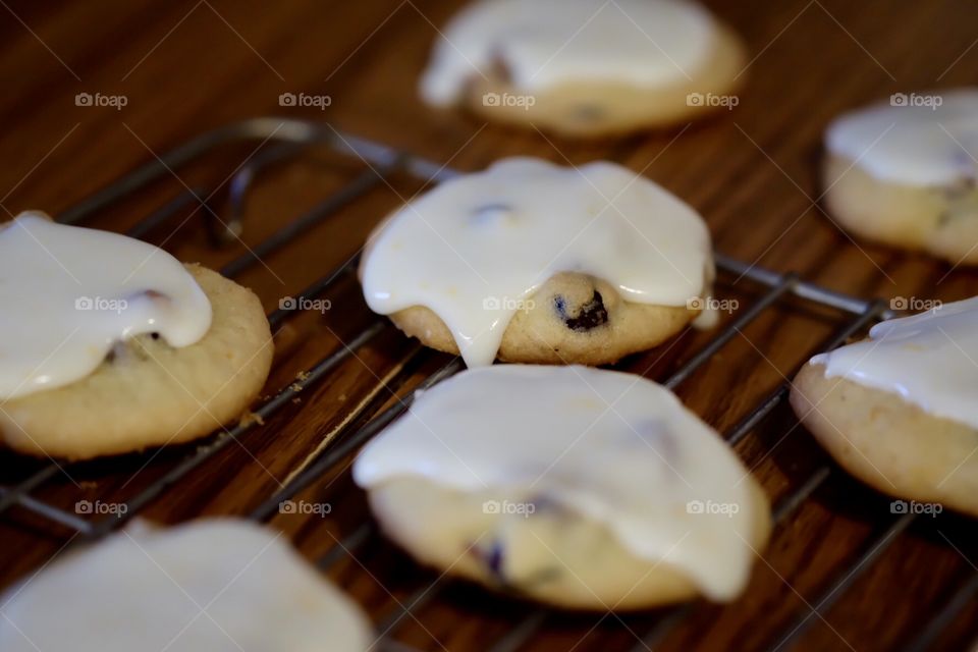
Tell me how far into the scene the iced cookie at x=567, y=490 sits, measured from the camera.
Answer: roughly 9.0 in
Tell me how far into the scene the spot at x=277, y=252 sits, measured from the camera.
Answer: roughly 12.1 in
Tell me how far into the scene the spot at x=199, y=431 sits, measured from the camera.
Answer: roughly 10.0 in
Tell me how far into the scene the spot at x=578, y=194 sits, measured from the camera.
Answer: roughly 11.4 in
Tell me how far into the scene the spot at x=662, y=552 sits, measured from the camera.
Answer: roughly 8.9 in
